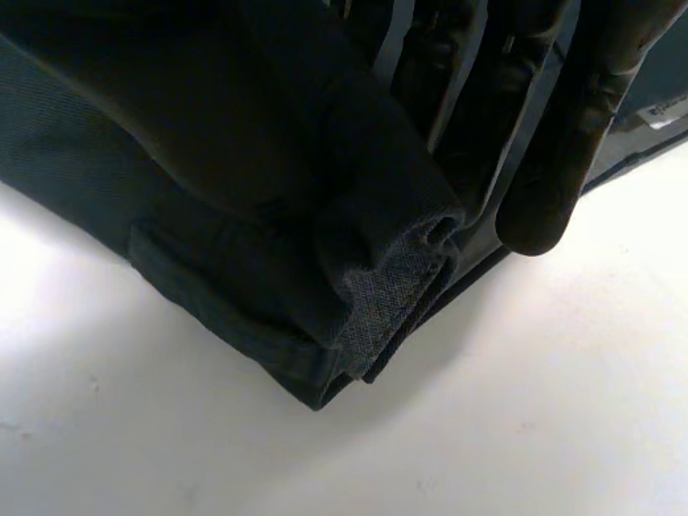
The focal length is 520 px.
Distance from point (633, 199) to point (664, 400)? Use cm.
9.0 centimetres
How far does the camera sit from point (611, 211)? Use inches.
8.2 inches
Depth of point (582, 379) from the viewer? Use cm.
16.1 centimetres
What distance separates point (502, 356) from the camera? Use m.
0.156 metres
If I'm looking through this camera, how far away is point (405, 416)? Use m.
0.139 metres
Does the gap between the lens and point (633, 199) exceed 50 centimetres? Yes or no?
no
